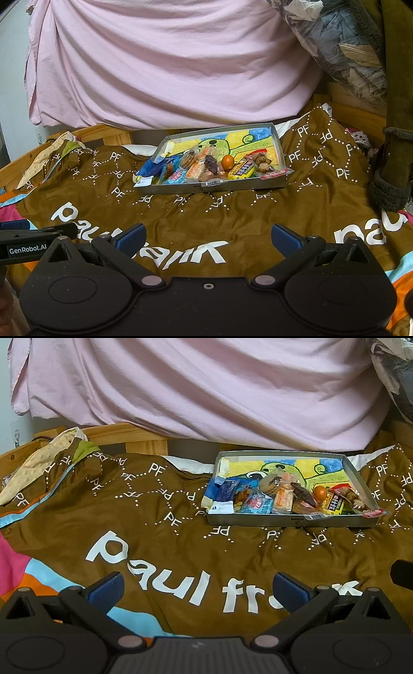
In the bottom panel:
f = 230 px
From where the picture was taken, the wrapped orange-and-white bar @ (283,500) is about 44 centimeters away.
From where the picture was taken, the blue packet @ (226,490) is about 50 centimeters away.
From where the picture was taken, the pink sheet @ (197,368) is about 52 centimeters away.
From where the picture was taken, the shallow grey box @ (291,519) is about 41 centimeters away.
